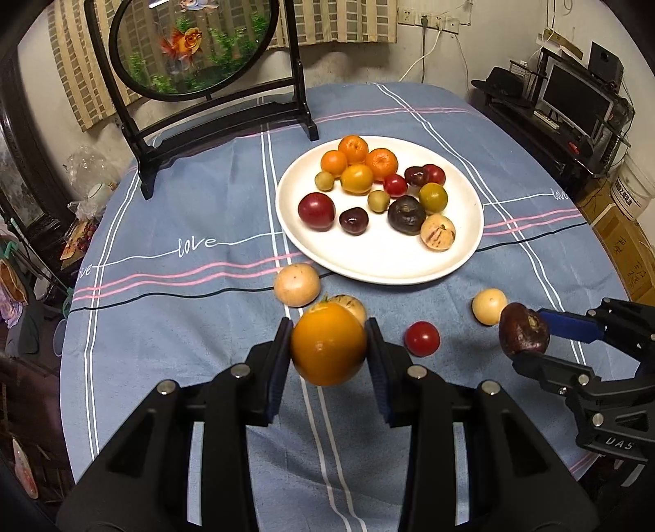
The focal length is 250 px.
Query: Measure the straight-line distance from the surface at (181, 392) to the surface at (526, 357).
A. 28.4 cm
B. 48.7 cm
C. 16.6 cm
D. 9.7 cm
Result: C.
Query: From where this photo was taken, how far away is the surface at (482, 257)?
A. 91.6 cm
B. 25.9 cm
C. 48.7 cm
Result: B.
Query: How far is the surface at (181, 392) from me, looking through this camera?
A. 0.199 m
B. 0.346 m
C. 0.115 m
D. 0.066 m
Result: D.
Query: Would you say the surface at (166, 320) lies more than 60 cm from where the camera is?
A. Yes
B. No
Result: B.
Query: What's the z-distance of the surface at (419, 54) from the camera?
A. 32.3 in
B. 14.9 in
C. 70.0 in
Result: A.
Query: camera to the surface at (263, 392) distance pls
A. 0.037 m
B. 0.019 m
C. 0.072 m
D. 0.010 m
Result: C.
